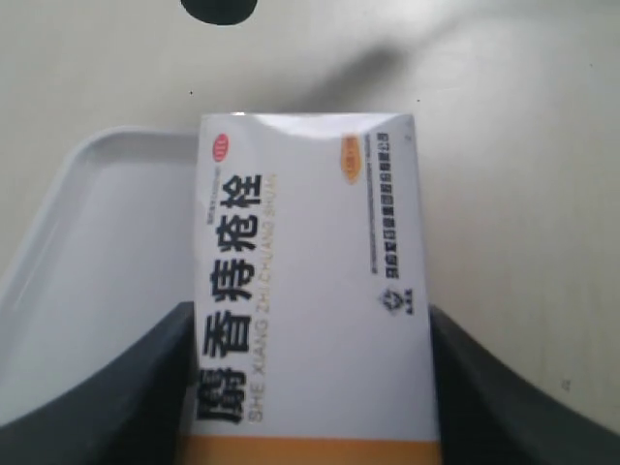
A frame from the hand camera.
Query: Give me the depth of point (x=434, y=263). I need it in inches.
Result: Approx. 8.9 in.
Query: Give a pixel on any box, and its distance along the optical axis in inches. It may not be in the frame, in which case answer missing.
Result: (x=308, y=281), 4.0 in
